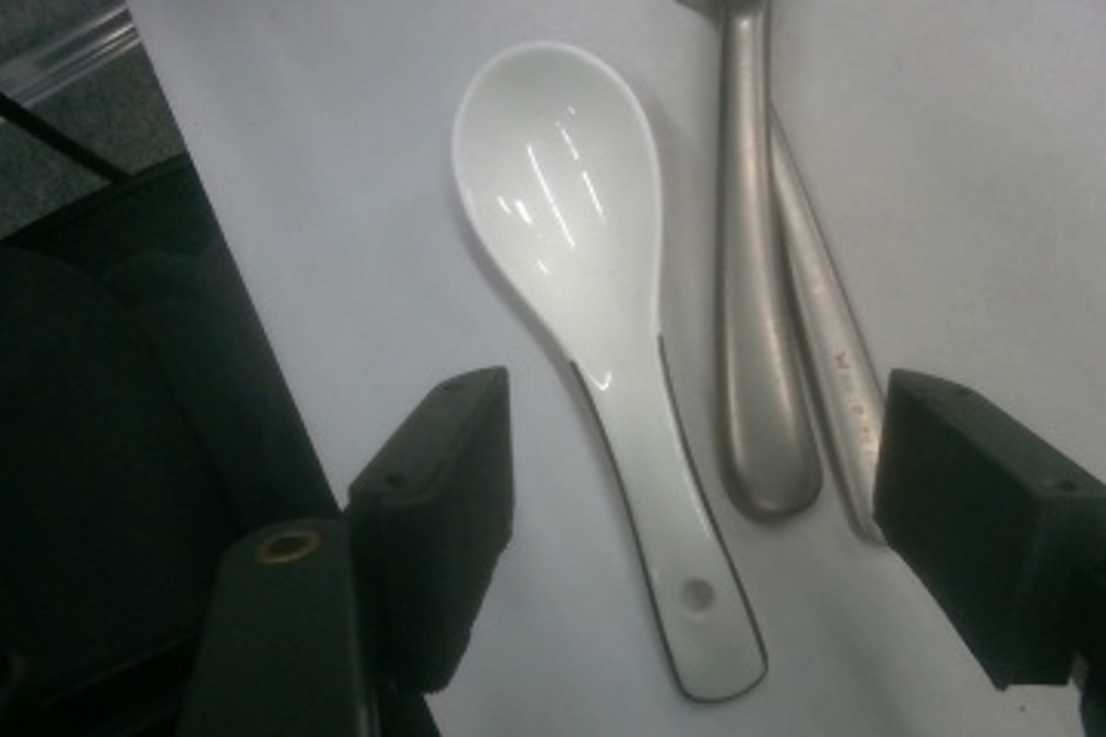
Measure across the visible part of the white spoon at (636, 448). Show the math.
True size ≈ 13.6 cm
Edge pixels: (522, 46), (708, 698)
Apparent size = √((708 − 522)² + (698 − 46)²) = 678 px
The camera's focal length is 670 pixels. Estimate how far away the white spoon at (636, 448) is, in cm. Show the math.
Distance = focal length × true size ÷ apparent size = 670 × 13.6 ÷ 678 = 13.4 cm
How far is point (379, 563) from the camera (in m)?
0.068
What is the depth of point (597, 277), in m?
0.139
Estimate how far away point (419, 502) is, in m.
0.068
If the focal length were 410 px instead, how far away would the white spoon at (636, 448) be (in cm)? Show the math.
Distance = focal length × true size ÷ apparent size = 410 × 13.6 ÷ 678 = 8.2 cm
